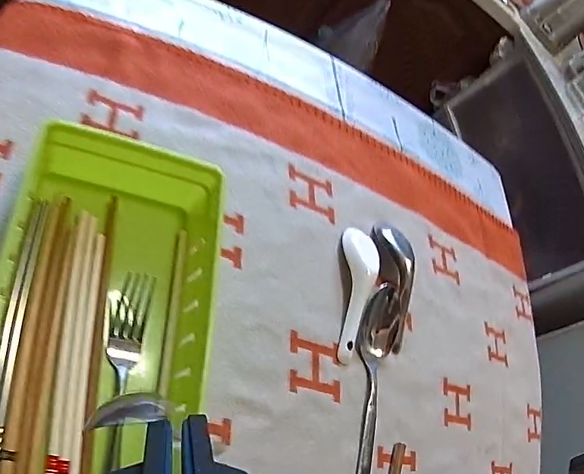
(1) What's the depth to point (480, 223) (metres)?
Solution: The depth is 0.566 metres.
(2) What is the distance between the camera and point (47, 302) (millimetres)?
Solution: The camera is 233 millimetres from point (47, 302).
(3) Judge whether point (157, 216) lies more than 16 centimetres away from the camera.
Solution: yes
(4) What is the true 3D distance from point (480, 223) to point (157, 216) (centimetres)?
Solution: It comes to 42.3 centimetres.
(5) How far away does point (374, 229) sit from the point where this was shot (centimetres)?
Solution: Roughly 42.6 centimetres from the viewpoint.
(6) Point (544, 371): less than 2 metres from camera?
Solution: yes
